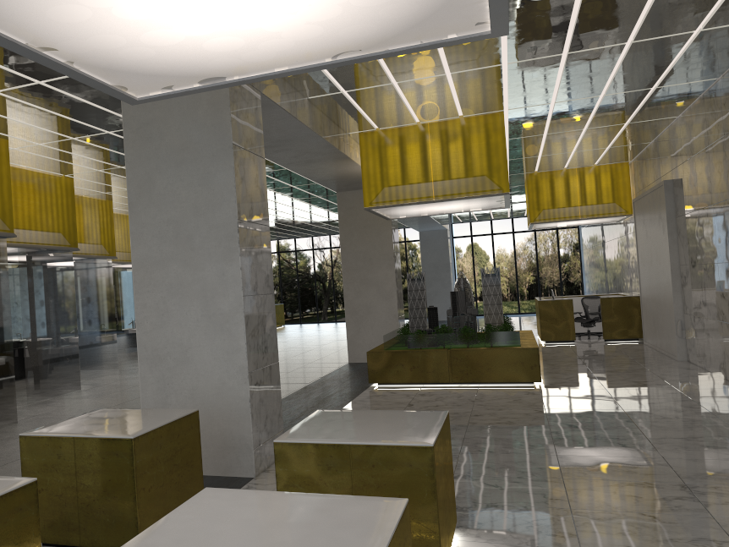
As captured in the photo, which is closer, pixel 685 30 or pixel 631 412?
pixel 685 30

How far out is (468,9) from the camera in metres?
5.00

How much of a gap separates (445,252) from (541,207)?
18070 millimetres

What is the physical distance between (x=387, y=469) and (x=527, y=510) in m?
2.70

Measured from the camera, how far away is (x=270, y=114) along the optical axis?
1213cm

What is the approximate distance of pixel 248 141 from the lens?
32.7 feet

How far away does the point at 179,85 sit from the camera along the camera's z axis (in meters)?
5.80

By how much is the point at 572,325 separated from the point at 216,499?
23.6m

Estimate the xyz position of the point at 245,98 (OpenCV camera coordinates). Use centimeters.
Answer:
(-163, -245, 1000)

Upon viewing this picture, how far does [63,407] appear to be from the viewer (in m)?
15.5

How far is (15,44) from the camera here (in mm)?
4344

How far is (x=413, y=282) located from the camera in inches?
770

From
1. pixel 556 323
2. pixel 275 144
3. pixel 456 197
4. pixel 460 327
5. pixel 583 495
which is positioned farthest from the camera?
pixel 556 323

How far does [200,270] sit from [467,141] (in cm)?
887

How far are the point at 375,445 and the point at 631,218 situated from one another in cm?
2349

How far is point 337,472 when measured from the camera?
5938mm

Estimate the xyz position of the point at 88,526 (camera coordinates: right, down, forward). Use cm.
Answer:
(-255, 238, 636)

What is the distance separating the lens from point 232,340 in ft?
30.6

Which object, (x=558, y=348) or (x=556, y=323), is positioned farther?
(x=556, y=323)

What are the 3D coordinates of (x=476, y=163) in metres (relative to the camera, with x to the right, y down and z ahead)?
(2.32, -2.37, 16.63)

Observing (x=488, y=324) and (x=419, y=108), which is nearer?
(x=419, y=108)

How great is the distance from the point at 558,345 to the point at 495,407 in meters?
12.6

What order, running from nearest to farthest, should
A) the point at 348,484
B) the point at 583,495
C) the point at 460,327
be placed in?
the point at 348,484 < the point at 583,495 < the point at 460,327
